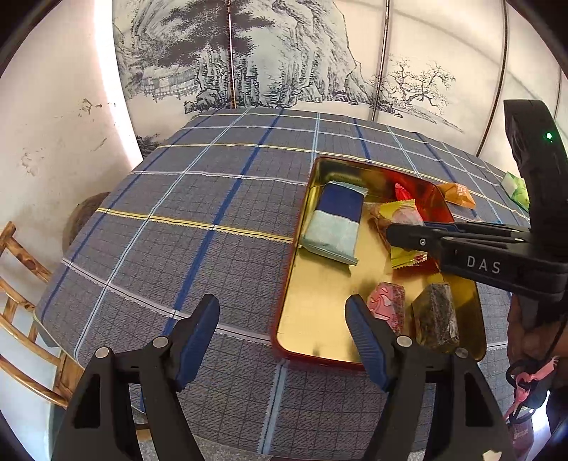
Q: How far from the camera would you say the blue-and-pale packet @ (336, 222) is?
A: 22.9 cm.
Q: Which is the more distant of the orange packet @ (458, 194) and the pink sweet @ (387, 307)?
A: The orange packet.
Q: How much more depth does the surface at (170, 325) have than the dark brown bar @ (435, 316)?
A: 3.0 cm.
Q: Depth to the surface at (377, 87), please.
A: 55.1 cm.
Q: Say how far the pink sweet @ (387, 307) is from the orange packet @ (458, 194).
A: 28.4 cm.
